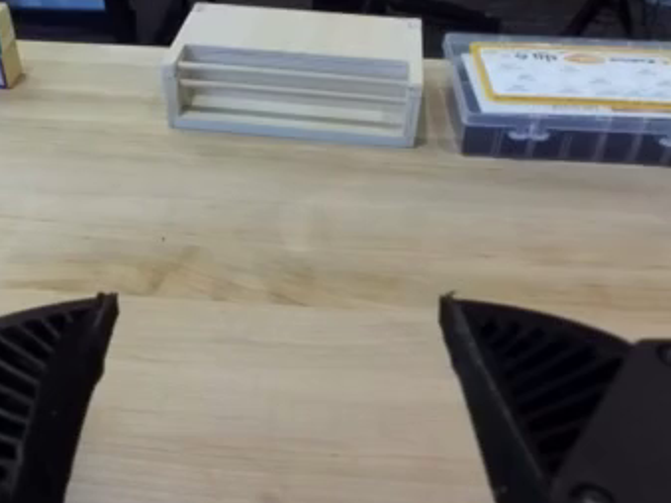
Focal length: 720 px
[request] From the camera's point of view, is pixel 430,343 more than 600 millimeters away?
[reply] No.
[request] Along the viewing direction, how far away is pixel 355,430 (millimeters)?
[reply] Roughly 345 millimeters.
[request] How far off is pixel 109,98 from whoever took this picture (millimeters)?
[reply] Roughly 565 millimeters.
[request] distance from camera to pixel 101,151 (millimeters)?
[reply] That's 506 millimeters.
